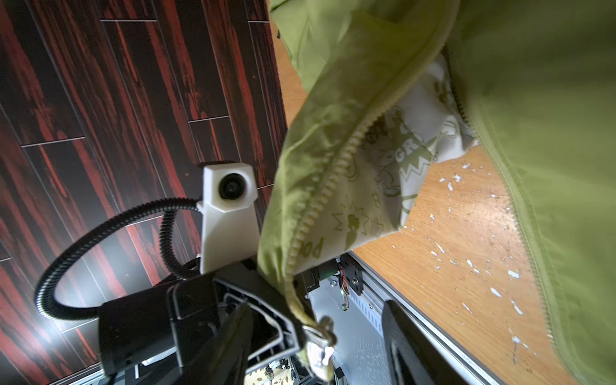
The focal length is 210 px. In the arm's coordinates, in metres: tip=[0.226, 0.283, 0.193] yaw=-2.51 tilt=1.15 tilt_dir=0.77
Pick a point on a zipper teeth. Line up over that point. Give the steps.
Zipper teeth: pixel (514, 213)
Spot straight below the gripper: (539, 200)
Offset right in the picture: about -0.009 m
Offset up in the picture: about -0.019 m
Picture right, in the arm's axes = (cos(yaw), sin(yaw)) = (cos(-2.51), sin(-2.51)) = (-0.807, -0.590)
Picture up, in the arm's axes = (-sin(yaw), cos(yaw)) = (0.590, -0.807)
Move = offset right * picture right + offset up * picture up = -0.009 * (-0.807, -0.590) + (-0.019) * (0.590, -0.807) = (-0.004, 0.021) m
Goal = tip + move = (0.226, 0.283) + (-0.004, 0.021) = (0.222, 0.304) m
Distance to move = sqrt((-0.004)^2 + 0.021^2) = 0.021 m
Lined up before moving (within 0.02 m)? 0.021 >= 0.02, so no
